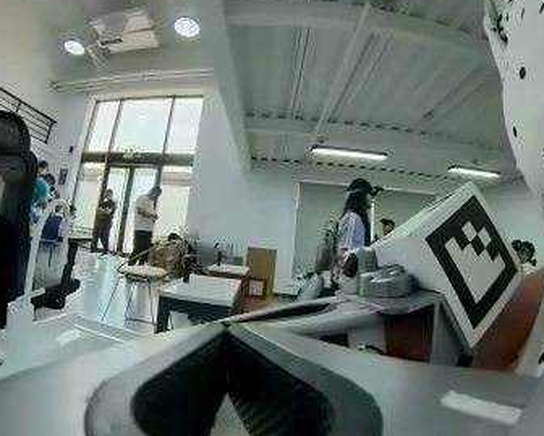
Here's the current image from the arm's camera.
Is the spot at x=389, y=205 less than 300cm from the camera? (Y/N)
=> N
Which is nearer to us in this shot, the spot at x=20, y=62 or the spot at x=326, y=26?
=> Closer: the spot at x=326, y=26
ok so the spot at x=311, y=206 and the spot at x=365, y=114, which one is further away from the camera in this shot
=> My answer is the spot at x=311, y=206.
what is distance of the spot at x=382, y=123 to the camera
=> It's about 330cm away.
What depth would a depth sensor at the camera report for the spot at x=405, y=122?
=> The depth is 319cm.
